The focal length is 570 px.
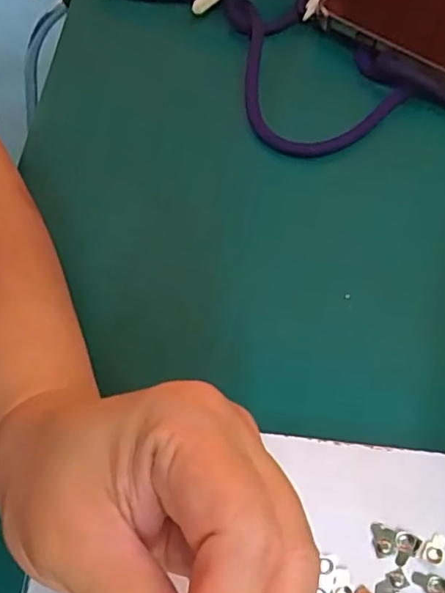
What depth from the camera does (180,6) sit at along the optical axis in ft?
1.369

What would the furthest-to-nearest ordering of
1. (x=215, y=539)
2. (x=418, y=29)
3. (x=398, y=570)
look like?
(x=418, y=29) → (x=398, y=570) → (x=215, y=539)

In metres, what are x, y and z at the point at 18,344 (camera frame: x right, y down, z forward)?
(-0.077, 0.019, 0.217)

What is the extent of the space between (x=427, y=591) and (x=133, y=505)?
0.137 m

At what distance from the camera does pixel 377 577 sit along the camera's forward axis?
21.4cm

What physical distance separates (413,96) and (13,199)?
0.242 metres

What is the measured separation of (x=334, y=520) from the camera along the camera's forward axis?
0.738ft

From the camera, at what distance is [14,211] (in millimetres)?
270

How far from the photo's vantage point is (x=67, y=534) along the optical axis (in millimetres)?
141

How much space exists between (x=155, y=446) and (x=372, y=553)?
0.129m

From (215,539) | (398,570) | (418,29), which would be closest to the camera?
(215,539)

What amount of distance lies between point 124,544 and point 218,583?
3.4 centimetres

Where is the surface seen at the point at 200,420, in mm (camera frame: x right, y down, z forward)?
(-6, 32, 143)

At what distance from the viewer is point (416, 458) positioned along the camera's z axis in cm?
23.7

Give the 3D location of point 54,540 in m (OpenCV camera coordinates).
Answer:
(-0.043, 0.063, 0.141)

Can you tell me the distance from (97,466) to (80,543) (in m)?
0.020

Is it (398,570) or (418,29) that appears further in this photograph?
(418,29)

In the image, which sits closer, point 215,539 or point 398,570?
point 215,539

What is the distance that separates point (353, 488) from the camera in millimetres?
231

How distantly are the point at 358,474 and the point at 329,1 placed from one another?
298 mm

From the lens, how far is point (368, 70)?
15.03 inches

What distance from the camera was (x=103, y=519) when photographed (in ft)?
0.465
